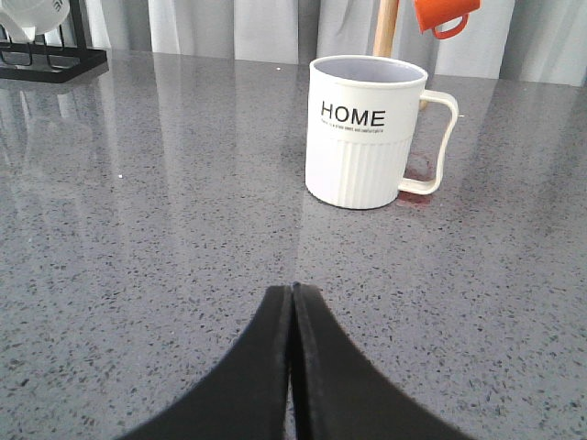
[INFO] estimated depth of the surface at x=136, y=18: 76 centimeters
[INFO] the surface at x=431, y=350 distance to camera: 23 centimeters
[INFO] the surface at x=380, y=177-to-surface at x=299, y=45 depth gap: 40 centimeters
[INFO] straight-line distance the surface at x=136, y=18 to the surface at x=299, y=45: 28 centimeters
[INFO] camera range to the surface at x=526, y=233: 33 centimeters
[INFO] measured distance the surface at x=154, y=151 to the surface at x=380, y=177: 21 centimeters
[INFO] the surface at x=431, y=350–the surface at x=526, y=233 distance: 15 centimeters
